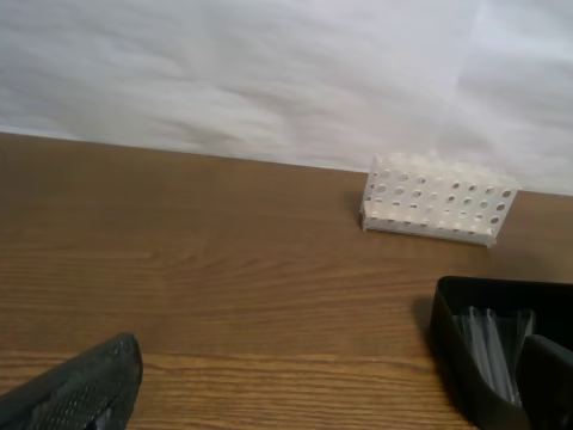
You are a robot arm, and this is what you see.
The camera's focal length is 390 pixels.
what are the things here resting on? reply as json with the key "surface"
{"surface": "brown wood-grain tabletop"}
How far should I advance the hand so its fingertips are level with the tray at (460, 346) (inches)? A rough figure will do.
about 6 inches
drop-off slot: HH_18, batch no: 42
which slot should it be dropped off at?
HH_18
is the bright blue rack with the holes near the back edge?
it's near the back, but it's white, not blue
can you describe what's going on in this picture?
a rack full of round holes stands toward the back right, with an open bin holding some clear, thin tube-like things in front of it. dark gripper fingers poke in at the bottom corners, and the left side of the scene is mostly empty.
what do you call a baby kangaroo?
a joey
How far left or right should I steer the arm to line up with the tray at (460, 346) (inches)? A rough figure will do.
right by 4 inches
